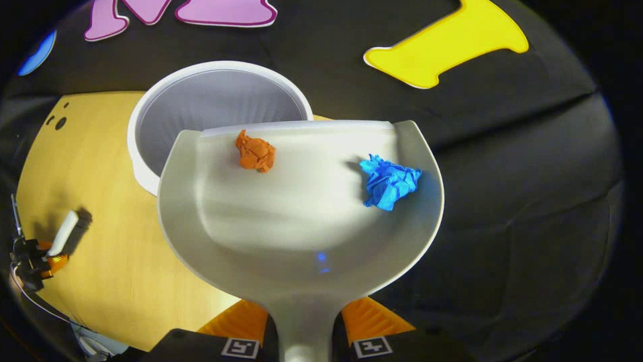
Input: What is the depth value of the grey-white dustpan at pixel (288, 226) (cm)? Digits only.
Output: 16.4
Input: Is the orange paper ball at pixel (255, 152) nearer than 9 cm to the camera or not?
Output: No
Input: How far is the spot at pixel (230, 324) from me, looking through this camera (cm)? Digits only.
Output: 7.6
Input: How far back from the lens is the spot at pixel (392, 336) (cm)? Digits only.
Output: 6.2
